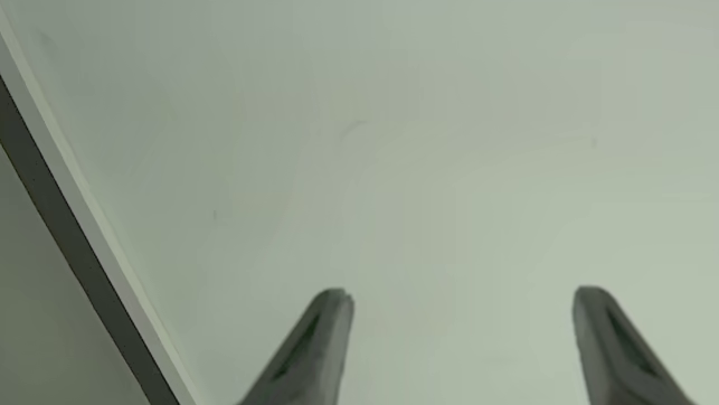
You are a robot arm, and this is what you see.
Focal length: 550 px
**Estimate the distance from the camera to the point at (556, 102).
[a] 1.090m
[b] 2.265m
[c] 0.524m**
c

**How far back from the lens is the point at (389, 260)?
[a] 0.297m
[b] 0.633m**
b

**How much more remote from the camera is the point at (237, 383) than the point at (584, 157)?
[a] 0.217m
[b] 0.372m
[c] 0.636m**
a

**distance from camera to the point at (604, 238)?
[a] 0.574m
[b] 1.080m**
a

